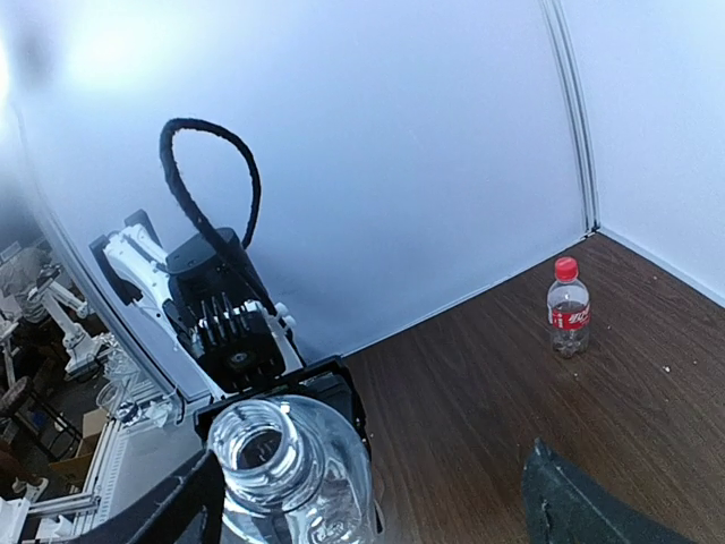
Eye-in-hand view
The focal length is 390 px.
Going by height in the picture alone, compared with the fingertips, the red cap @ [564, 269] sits higher.
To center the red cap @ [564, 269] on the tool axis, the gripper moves 25.3cm right and 9.5cm down.
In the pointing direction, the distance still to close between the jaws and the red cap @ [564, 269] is 35.6cm.
